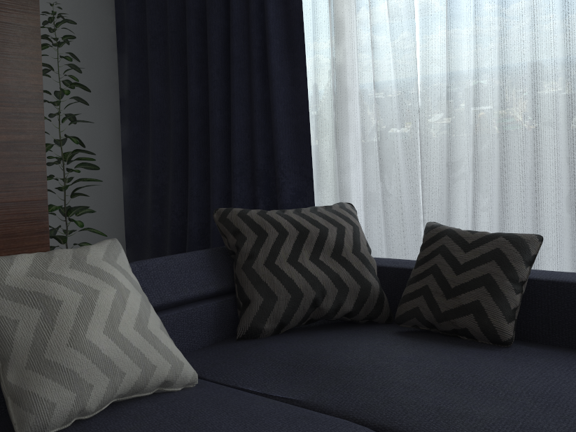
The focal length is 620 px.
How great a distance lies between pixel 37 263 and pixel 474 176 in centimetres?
192

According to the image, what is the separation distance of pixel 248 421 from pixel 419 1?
216 cm

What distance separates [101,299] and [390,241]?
1.78 meters

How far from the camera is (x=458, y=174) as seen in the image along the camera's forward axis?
9.20 feet

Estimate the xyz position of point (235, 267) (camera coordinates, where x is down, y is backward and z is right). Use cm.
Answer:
(18, -218, -19)

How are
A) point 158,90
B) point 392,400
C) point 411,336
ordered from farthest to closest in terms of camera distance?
point 158,90, point 411,336, point 392,400

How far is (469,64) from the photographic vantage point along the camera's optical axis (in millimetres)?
2773

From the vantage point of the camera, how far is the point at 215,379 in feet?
5.77

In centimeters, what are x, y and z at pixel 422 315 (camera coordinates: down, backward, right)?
(32, -204, 43)

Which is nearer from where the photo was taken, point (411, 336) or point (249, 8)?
point (411, 336)

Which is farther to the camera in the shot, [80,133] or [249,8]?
[80,133]

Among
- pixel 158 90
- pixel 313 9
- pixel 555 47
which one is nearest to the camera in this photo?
pixel 555 47

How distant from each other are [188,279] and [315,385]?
64cm

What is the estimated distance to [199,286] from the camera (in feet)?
6.86

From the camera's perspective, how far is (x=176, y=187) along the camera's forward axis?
388 cm

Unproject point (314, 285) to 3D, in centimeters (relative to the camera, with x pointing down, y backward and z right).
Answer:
(23, -213, 9)

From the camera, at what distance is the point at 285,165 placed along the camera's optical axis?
333 centimetres

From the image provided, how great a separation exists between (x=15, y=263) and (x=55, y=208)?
175 cm

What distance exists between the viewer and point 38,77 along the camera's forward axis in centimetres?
263

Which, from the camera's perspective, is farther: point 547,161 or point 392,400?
point 547,161

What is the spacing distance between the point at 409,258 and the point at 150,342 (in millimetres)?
1718

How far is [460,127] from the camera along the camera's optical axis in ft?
9.14

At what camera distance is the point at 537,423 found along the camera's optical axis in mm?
1365
